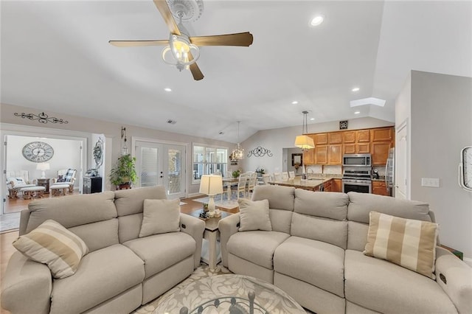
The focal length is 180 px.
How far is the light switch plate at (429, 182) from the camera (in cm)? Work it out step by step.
Edge pixels: (421, 182), (439, 182)
True size ≈ 26.6 cm
Apparent size = 439 − 421 = 18 px
Distance from the camera = focal length × true size ÷ apparent size = 180 × 26.6 ÷ 18 = 266.0 cm
